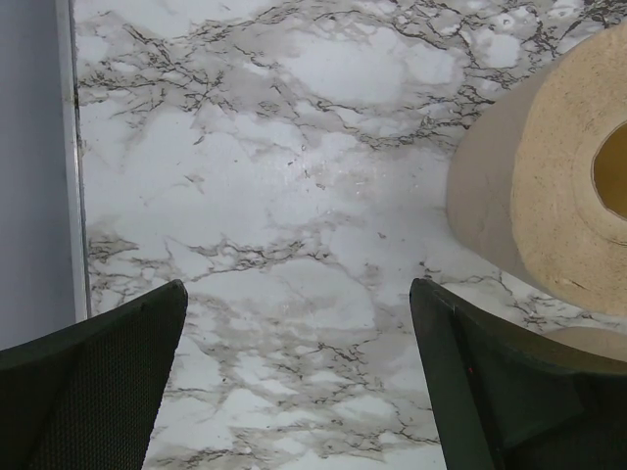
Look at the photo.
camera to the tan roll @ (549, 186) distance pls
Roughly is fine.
15cm
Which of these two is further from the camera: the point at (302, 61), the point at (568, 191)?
the point at (302, 61)
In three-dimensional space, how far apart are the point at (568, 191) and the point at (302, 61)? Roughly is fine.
18cm
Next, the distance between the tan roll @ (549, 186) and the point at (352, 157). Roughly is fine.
13cm
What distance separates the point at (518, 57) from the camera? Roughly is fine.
24cm
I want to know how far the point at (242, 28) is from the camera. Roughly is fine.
26cm
